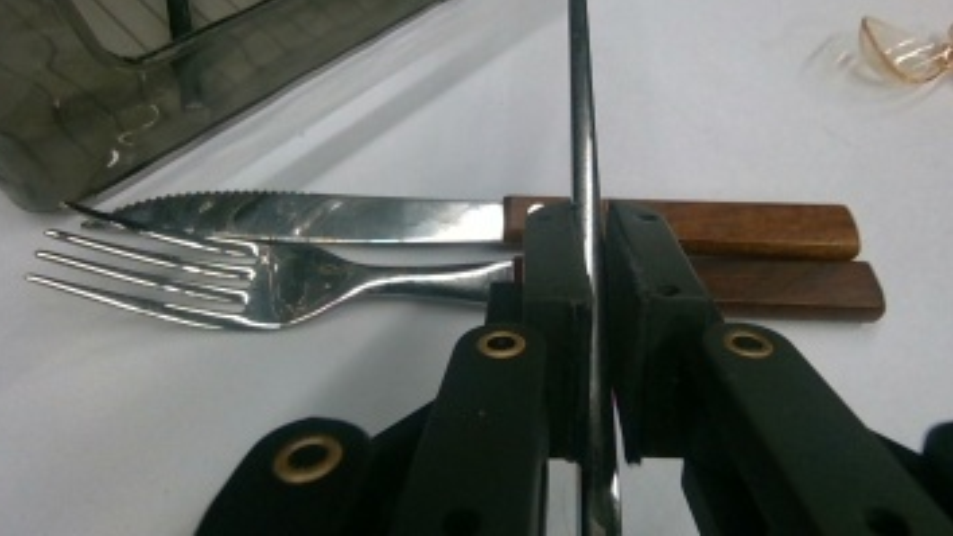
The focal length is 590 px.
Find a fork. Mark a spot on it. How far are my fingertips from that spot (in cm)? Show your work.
Where the fingertips would meet: pixel (585, 251), depth: about 11.4 cm
Fork: pixel (281, 284), depth: about 14.5 cm
Forward = object depth - fingertip depth = 14.5 - 11.4 = 3.1 cm
Right of the fingertips: about -7.3 cm
Down from the fingertips: about 1.0 cm
Distance = sqrt(forward^2 + right^2 + down^2) = sqrt(3.1^2 + (-7.3)^2 + 1.0^2) = 8.0 cm
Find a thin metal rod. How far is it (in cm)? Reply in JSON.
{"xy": [601, 499], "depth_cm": 7.7}
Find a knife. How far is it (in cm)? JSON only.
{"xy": [720, 227], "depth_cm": 15.8}
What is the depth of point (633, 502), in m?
0.117
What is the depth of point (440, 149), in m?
0.176
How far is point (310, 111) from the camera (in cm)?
17.9
